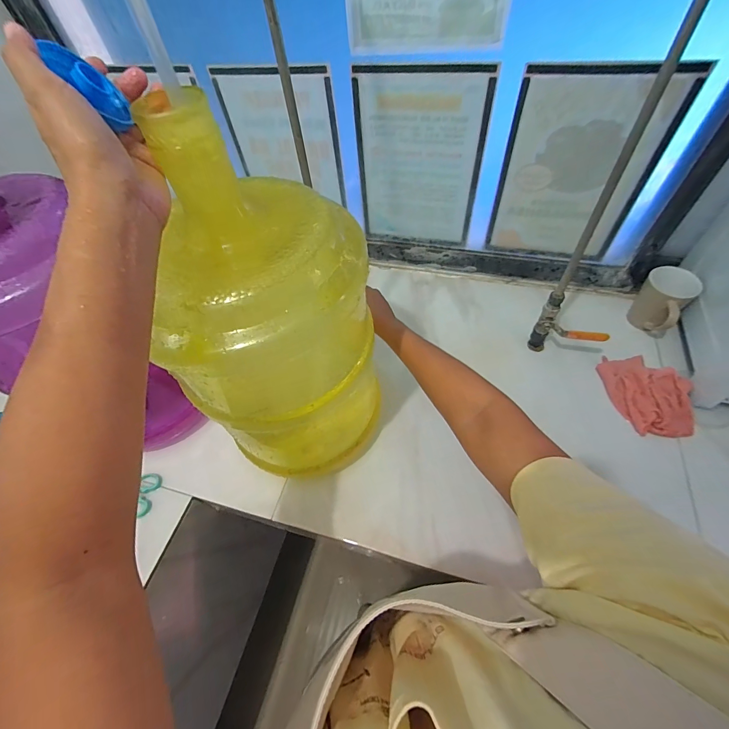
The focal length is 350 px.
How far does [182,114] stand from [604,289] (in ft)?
2.683

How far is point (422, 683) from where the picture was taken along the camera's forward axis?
0.230 m

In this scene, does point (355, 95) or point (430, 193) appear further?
point (430, 193)

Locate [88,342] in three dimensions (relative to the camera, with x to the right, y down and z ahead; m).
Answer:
(-0.160, -0.013, 0.200)

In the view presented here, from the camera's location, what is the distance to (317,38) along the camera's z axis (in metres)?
0.544

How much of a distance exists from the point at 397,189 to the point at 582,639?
0.715 m

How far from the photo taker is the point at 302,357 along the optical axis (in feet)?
1.232

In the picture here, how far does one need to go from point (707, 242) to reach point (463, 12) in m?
0.557

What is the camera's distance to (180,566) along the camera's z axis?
1.901 ft

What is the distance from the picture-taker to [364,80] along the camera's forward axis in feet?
1.873

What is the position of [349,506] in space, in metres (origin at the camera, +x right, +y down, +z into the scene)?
(-0.023, 0.222, 0.541)

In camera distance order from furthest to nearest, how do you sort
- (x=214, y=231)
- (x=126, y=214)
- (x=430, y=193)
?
(x=430, y=193), (x=214, y=231), (x=126, y=214)

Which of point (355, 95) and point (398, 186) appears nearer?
point (355, 95)

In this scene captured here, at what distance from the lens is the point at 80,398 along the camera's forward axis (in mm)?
196

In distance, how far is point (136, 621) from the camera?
0.626ft

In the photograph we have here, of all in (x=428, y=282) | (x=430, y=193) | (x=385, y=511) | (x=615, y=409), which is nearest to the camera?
(x=385, y=511)

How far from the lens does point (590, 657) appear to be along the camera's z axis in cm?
18.7

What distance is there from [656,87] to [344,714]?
0.610 m

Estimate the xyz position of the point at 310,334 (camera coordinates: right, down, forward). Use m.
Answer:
(-0.054, -0.031, 0.349)

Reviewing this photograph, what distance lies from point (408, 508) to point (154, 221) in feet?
1.614

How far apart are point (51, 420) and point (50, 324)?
5.4cm

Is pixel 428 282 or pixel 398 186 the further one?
pixel 428 282

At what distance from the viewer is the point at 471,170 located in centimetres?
63.1
